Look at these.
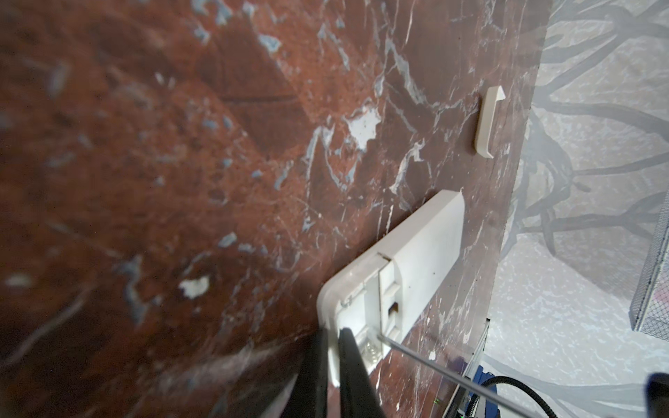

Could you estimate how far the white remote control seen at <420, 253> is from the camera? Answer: 12.6 cm, roughly.
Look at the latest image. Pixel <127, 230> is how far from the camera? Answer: 4.7 cm, roughly.
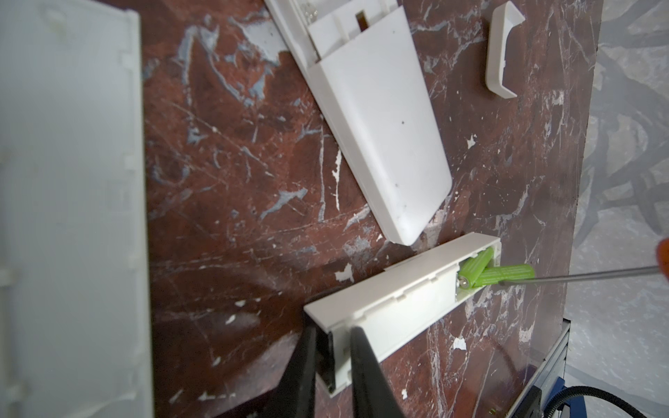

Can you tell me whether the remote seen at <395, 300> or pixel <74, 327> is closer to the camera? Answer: Pixel <74, 327> sits closer.
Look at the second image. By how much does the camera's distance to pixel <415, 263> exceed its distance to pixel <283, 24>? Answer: My estimate is 5.1 cm.
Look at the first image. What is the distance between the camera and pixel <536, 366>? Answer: It's about 54.2 cm away.
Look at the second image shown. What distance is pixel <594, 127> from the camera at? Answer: It's about 43.0 cm away.
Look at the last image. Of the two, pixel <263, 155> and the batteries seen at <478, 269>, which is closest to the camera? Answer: Pixel <263, 155> is closest.
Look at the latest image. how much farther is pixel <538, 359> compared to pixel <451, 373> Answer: About 17.2 cm further away.
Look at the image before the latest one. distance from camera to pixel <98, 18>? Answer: Depth: 3.9 cm.
